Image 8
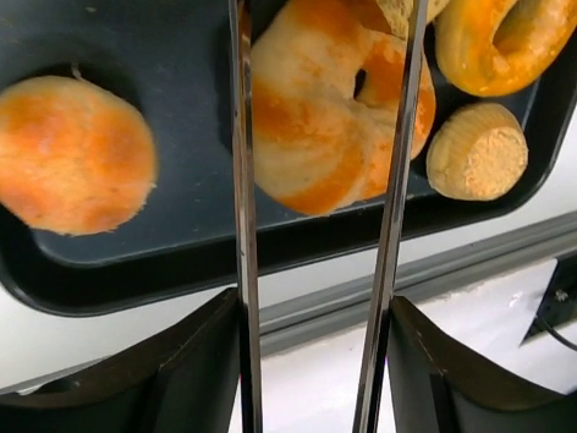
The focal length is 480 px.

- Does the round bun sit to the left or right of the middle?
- Left.
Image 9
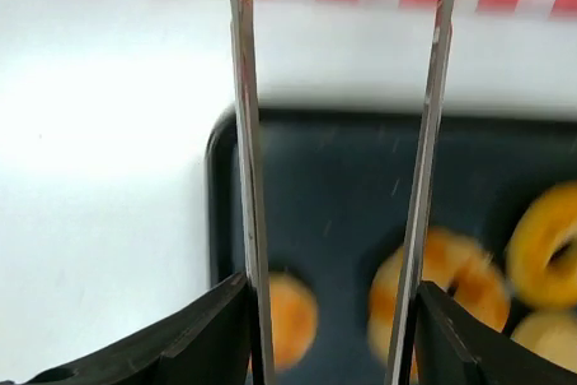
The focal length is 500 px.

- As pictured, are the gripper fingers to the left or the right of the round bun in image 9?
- Left.
